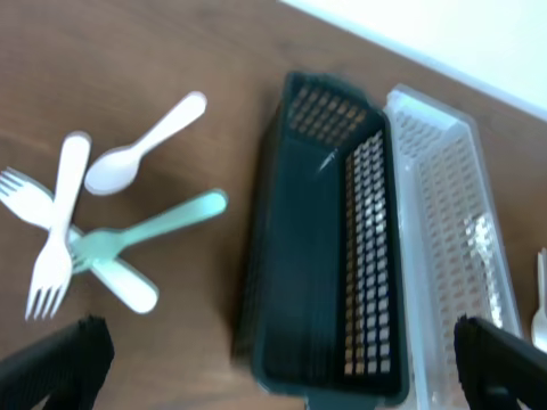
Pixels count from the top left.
Q: which is farther from the gripper fingertips, the white basket at [456, 277] or the mint-green plastic fork at [99, 246]?
A: The white basket.
Q: I need the white basket at [456, 277] at the dark basket at [319, 337]. Do I move it left or right in the picture?
A: Left.
Q: In image coordinates, must the mint-green plastic fork at [99, 246] move up or down to reach the dark basket at [319, 337]?
A: Down.
